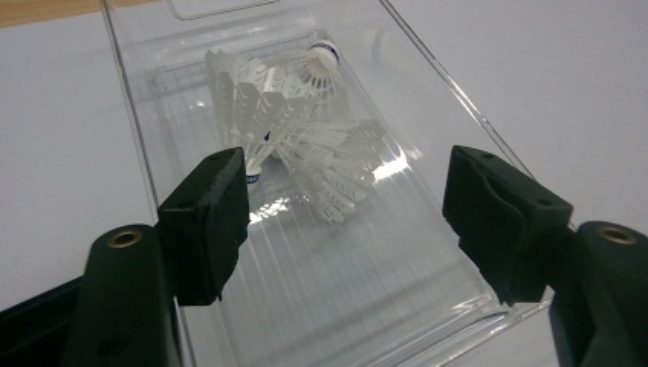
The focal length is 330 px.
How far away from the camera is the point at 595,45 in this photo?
32.4 cm

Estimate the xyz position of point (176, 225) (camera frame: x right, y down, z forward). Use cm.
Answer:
(-3.2, 0.9, 7.2)

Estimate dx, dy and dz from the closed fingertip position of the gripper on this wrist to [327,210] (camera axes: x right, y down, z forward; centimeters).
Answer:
(-0.8, 1.4, 9.2)

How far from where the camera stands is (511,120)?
0.878 ft

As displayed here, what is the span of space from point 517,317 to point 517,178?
153 mm

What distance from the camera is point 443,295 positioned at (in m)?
0.197

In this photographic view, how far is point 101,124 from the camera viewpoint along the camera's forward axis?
0.234m

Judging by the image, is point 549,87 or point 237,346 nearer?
point 237,346

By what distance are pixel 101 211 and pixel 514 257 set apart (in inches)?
8.76

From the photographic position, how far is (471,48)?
0.306m

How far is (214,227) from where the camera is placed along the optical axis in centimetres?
7.8

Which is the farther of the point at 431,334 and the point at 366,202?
the point at 366,202

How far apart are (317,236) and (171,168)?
0.107 meters

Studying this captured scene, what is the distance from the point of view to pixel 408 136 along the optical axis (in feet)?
0.823

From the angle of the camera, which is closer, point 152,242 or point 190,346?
point 152,242

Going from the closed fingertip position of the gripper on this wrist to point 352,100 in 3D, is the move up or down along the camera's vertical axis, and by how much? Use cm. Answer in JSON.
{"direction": "up", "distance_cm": 6.8}

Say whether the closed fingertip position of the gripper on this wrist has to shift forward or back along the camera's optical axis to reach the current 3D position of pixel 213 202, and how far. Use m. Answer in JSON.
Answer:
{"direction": "back", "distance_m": 0.033}

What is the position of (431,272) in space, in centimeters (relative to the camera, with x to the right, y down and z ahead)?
(6.6, 5.5, 20.3)

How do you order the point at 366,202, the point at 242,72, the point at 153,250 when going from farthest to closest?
the point at 366,202 → the point at 242,72 → the point at 153,250

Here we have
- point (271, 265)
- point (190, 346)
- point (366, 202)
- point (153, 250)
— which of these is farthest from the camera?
point (366, 202)

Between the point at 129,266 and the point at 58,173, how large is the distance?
7.99 inches

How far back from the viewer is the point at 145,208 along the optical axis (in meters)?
0.208

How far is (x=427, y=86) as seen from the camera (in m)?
0.278

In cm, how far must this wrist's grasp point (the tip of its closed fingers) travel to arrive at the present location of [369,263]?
10.4

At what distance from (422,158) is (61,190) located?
0.242 m

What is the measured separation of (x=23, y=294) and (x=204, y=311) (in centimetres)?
9.8

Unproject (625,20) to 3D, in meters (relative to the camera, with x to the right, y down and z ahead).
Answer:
(0.317, -0.171, 0.347)
